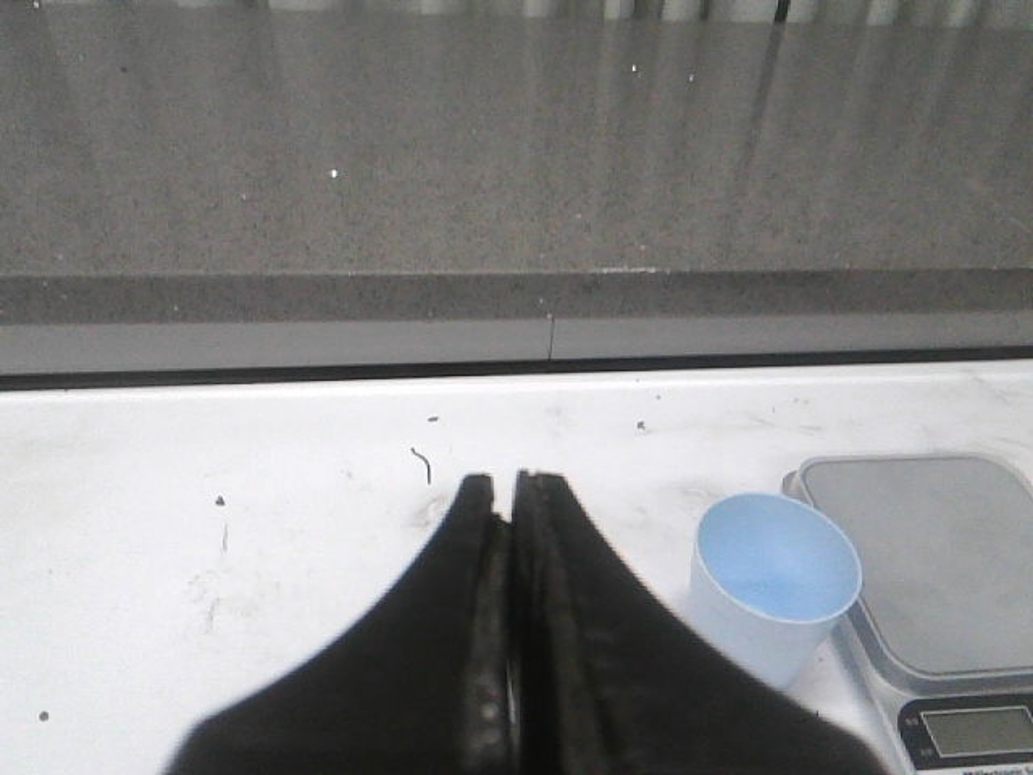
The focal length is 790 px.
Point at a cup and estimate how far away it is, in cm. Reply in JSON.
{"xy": [777, 572], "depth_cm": 42.4}
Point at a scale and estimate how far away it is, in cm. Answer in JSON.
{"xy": [938, 638], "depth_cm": 39.4}
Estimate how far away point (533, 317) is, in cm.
56.7
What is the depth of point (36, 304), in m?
0.518
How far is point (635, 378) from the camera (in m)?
0.604
